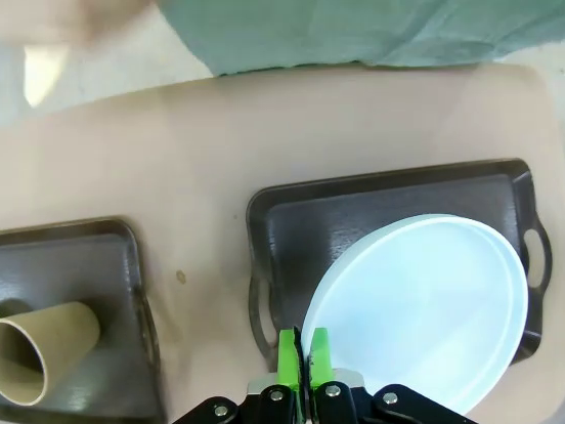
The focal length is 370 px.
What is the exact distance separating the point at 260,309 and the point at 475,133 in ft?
1.292

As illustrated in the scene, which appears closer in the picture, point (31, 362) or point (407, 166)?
point (31, 362)

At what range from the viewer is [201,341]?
16.87 inches

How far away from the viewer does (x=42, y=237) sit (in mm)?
391

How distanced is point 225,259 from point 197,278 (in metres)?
0.041

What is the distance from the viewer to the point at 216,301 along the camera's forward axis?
432mm

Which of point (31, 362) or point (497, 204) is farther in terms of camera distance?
point (497, 204)

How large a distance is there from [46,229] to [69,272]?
2.34 inches

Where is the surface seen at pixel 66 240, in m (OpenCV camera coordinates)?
(-0.264, 0.033, 0.399)

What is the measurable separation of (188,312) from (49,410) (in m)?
0.261

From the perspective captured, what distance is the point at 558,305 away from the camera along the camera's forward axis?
1.562 feet

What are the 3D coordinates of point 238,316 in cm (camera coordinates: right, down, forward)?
(-5.3, 12.7, 43.6)

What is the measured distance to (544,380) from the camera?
0.481 metres

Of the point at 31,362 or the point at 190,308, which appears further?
the point at 190,308

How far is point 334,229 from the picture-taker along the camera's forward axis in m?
0.437

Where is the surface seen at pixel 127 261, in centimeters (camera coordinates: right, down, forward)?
(-18.5, 5.9, 41.5)

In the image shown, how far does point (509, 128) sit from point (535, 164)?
0.246ft

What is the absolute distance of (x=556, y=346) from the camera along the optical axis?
1.578 ft

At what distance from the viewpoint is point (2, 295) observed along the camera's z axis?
1.249 feet

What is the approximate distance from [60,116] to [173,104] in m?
0.149

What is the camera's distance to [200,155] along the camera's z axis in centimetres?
43.1
